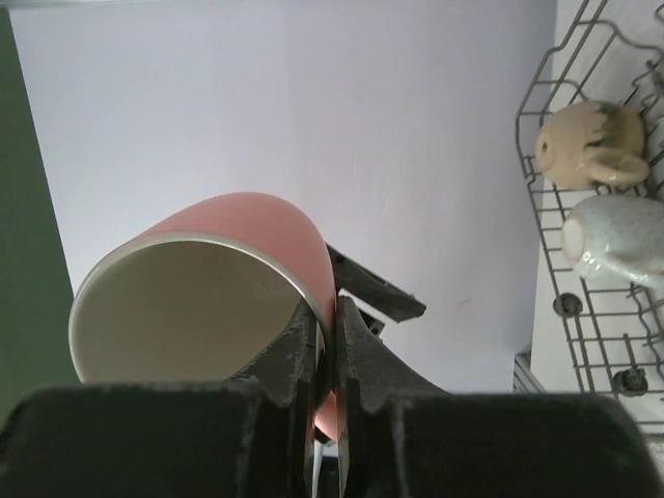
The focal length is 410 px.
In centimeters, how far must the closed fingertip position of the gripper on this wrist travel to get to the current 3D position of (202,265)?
6.0

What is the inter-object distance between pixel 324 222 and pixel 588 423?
76.2 centimetres

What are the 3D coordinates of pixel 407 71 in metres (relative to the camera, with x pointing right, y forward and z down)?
(0.127, 0.715, -0.315)

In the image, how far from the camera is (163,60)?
71.7 centimetres

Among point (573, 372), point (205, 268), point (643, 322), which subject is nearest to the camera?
point (205, 268)

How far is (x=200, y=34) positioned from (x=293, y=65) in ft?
0.556

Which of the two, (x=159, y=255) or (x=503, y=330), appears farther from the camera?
(x=503, y=330)

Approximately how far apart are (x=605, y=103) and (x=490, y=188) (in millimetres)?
316

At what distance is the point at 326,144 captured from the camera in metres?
0.751

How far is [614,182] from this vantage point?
0.423 meters

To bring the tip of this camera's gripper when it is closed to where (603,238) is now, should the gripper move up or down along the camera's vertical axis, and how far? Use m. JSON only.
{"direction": "up", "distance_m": 0.028}

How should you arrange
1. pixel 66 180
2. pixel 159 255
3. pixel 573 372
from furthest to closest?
pixel 66 180, pixel 573 372, pixel 159 255

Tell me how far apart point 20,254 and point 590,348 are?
1.184m

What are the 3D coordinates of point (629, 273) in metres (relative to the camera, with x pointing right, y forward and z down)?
(0.283, 0.386, 0.024)

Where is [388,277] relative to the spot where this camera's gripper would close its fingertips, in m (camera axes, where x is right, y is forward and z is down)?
(0.109, 0.668, 0.041)

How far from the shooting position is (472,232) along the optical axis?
79.0 centimetres

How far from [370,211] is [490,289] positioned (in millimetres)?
294

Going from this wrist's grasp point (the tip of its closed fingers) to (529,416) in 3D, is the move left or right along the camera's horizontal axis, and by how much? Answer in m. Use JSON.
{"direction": "right", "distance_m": 0.018}

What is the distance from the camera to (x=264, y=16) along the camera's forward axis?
695mm

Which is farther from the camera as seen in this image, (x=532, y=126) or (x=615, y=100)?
(x=532, y=126)

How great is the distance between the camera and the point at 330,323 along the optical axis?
4.80 inches

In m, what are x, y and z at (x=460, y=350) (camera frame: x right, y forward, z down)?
(0.265, 0.858, 0.215)

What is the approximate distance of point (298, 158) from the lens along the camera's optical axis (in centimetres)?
75.9

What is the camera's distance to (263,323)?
188 mm

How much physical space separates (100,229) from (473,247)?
0.743m

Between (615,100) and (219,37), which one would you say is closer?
(615,100)

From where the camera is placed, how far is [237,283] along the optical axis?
0.611 feet
